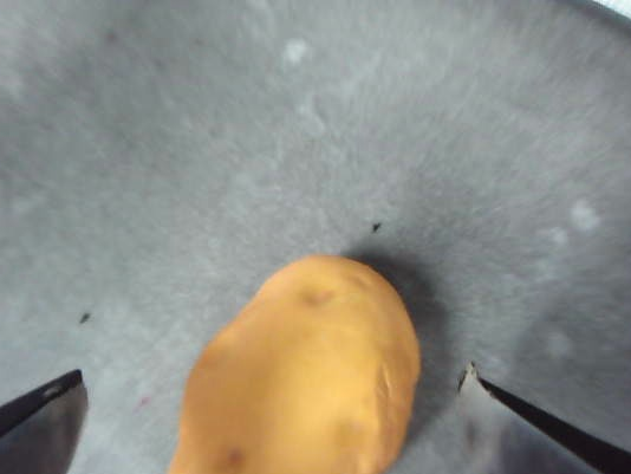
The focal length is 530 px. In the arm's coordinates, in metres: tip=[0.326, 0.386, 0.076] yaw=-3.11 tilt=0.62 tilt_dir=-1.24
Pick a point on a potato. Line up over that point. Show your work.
Potato: at (300, 390)
Going straight down, the gripper lands at: (279, 385)
Error right in the image ≈ 0.005 m
Error up in the image ≈ -0.001 m
Image right, in the arm's axes = (cos(yaw), sin(yaw)) = (cos(-3.11), sin(-3.11)) = (-1.000, -0.032)
Image up, in the arm's axes = (-sin(yaw), cos(yaw)) = (0.032, -1.000)
Move = error right × image right + error up × image up = 0.005 × (-1.000, -0.032) + (-0.001) × (0.032, -1.000) = (-0.005, 0.001) m
Target = tip + move = (0.326, 0.386) + (-0.005, 0.001) = (0.321, 0.387) m
Distance to move = √((-0.005)² + 0.001²) = 0.005 m
Lined up to begin with (within 0.02 m)? 0.005 < 0.02, so yes
